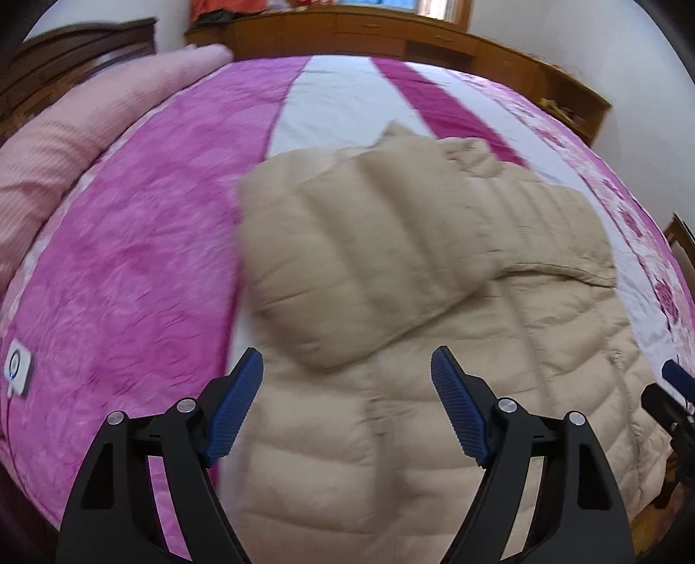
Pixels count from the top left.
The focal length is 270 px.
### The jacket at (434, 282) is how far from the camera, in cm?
about 17.1 centimetres

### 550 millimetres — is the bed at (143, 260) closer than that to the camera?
yes

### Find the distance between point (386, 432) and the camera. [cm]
about 14.6 centimetres

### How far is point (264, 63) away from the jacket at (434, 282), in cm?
about 128.7 centimetres

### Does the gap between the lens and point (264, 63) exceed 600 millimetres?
yes

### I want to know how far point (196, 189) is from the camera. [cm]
about 29.7 centimetres

